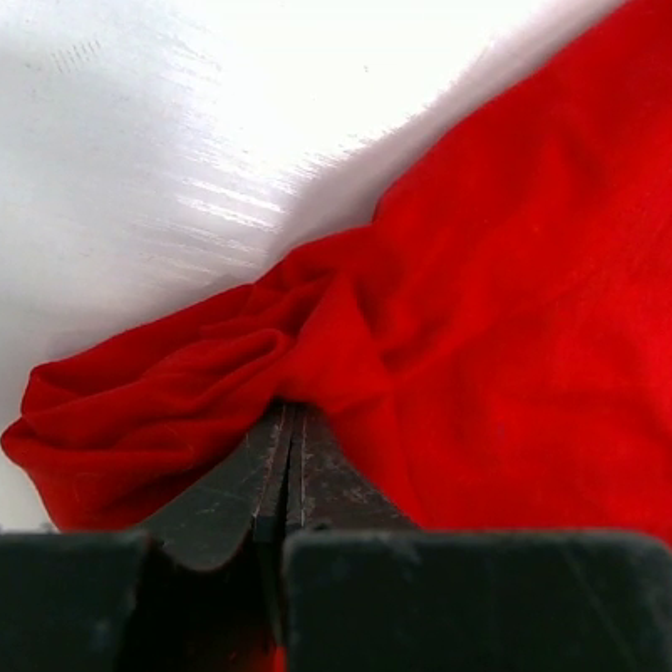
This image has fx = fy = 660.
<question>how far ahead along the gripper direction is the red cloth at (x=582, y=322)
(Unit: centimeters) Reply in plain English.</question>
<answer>The approach depth from the fingertips to the red cloth at (x=582, y=322) is about 4.0cm.</answer>
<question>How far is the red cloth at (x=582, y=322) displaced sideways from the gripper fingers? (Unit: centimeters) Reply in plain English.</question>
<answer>Laterally, the red cloth at (x=582, y=322) lies away from the gripper tips by 8.0cm to the right.</answer>
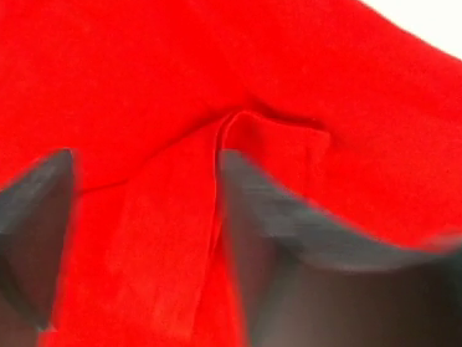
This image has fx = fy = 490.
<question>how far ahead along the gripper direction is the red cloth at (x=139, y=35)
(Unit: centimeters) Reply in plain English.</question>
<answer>The approach depth from the fingertips to the red cloth at (x=139, y=35) is about 9.5cm.</answer>
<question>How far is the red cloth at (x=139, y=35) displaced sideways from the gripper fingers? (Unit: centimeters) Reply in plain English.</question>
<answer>Laterally, the red cloth at (x=139, y=35) lies away from the gripper tips by 0.7cm to the left.</answer>
